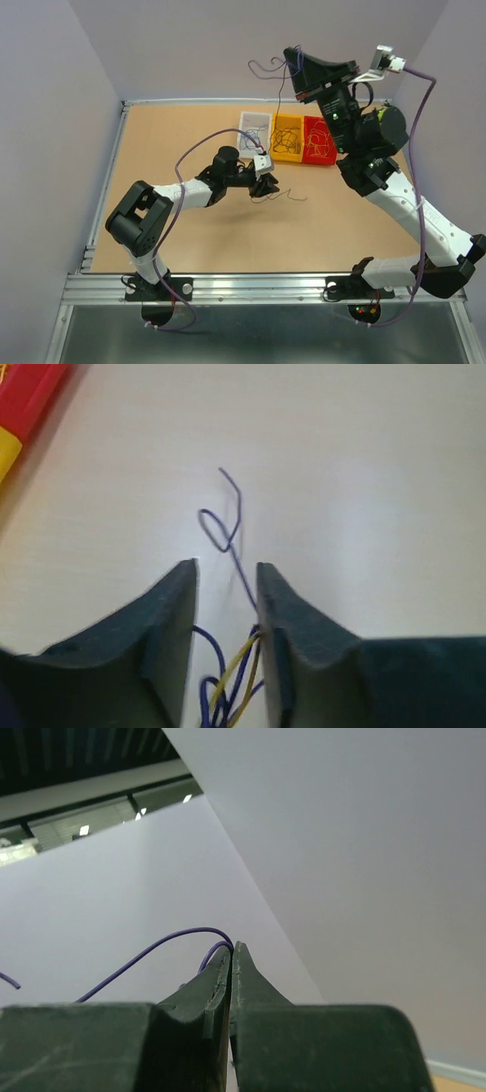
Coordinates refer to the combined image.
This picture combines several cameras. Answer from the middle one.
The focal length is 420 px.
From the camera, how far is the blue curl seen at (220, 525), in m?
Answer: about 0.29 m
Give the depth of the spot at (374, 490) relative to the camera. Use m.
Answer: about 0.30 m
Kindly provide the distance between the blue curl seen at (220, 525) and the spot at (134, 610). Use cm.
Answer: about 19 cm
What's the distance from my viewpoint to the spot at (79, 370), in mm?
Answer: about 333 mm
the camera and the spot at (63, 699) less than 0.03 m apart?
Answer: no
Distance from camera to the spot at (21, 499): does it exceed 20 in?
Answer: no
